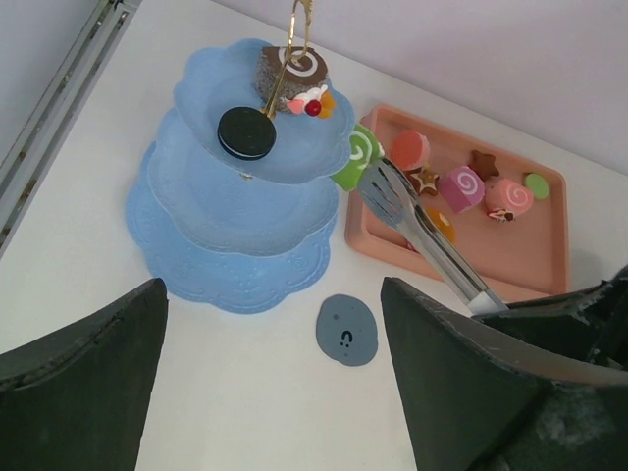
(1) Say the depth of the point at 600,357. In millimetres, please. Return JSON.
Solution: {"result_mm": 248}
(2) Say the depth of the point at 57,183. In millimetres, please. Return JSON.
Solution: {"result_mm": 472}
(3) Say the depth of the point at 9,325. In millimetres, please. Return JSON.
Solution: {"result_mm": 408}
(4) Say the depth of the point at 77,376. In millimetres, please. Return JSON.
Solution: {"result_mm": 78}
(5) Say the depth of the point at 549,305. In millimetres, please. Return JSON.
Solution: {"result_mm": 294}
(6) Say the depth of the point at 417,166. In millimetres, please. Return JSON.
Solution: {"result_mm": 609}
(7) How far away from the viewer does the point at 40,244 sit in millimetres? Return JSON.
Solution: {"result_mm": 444}
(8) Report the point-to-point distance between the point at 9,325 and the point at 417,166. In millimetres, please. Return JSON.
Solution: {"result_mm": 538}
